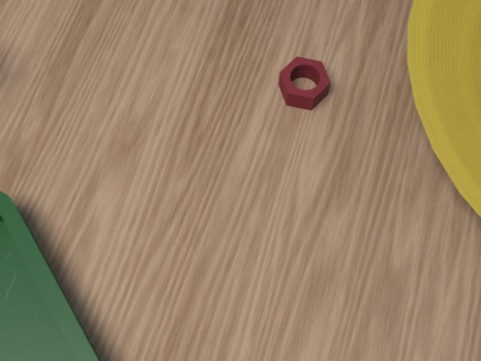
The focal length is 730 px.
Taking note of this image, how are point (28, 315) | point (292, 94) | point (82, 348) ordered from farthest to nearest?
point (292, 94)
point (28, 315)
point (82, 348)

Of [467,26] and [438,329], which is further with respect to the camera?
[467,26]

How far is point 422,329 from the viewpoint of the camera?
27.3cm

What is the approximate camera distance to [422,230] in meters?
0.291

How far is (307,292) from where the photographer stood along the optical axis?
0.915 feet

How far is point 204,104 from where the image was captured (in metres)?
0.315

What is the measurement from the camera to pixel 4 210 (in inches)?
10.67

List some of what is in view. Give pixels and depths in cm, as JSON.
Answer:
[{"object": "nut", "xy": [304, 71], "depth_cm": 31.7}]

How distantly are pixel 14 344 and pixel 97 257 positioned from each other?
0.044 meters

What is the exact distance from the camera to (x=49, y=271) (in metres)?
0.261

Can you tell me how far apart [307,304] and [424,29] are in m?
0.128

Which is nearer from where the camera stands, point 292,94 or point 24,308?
point 24,308

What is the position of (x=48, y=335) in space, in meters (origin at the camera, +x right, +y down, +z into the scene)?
(-0.071, 0.057, 0.267)

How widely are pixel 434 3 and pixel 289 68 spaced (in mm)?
70

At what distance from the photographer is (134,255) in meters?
0.285

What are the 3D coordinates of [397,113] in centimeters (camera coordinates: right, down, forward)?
(6.8, -2.9, 31.4)

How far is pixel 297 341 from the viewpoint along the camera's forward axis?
0.271 metres

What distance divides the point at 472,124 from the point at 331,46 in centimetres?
7.3
